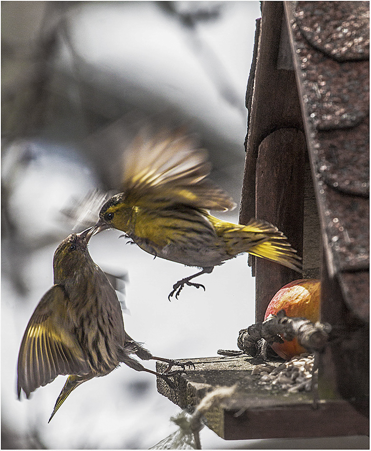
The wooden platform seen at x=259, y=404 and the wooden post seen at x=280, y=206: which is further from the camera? The wooden post.
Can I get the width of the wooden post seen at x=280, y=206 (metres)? 0.032 m.
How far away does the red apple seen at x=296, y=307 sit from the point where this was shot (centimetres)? 51.4 cm.
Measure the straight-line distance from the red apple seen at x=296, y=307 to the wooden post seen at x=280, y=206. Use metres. 0.090 m.
